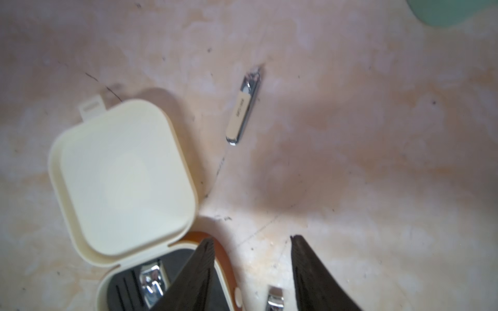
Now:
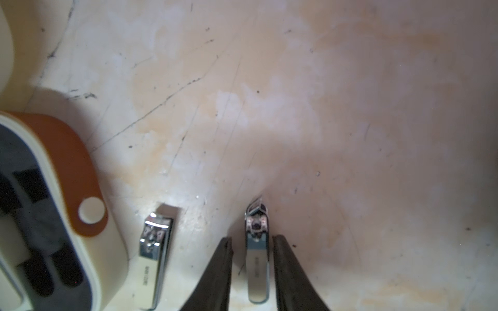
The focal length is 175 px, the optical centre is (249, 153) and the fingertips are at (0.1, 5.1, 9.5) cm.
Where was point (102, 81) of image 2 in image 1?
[235, 209]
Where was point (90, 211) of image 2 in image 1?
[238, 298]
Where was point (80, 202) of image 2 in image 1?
[234, 294]
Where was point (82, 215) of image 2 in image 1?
[237, 302]
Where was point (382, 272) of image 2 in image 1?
out of view
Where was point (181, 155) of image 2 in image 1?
[285, 253]
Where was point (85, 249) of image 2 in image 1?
out of view
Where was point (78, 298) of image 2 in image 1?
out of view
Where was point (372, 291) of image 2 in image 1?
out of view
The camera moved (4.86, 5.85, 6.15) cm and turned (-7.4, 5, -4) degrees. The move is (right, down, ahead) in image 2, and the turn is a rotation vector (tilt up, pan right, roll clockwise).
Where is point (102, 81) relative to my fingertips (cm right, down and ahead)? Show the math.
Same point in image 1: (235, 209)
Lens distortion: small
Without the rotation = (235, 209) rotated by (7.4, -5, 4) degrees = (217, 184)
Parallax in x = 217 − 102 = 115 px
Pixels from centre = 217 − 249 = -32 px
Depth = (focal length × move right − pixels from centre × move ahead) / parallax = (175 × 4.86 − (-32) × 6.15) / 115 = (850.5 − (-196.8)) / 115 = 1047.3 / 115 = 9.1 cm
Right of the camera ≈ -7.7 cm
Down from the camera ≈ -3.5 cm
Offset = (right, down, depth) − fingertips = (-7.7, -3.5, 9.1) − (0.1, 5.1, 9.5) = (-7.8, -8.6, -0.4) cm
Between the fingers? no
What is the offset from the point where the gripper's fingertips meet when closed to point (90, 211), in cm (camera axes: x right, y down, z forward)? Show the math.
Same point in image 1: (238, 298)
Lens distortion: small
Without the rotation = (238, 298) rotated by (7.4, -5, 4) degrees = (216, 263)
Parallax in x = 216 − 90 = 126 px
Pixels from centre = 216 − 249 = -33 px
Depth = (focal length × move right − pixels from centre × move ahead) / parallax = (175 × 4.86 − (-33) × 6.15) / 126 = (850.5 − (-202.95)) / 126 = 1053.45 / 126 = 8.4 cm
Right of the camera ≈ -7.7 cm
Down from the camera ≈ 2.6 cm
Offset = (right, down, depth) − fingertips = (-7.7, 2.6, 8.4) − (0.1, 5.1, 9.5) = (-7.8, -2.5, -1.1) cm
Between the fingers? no
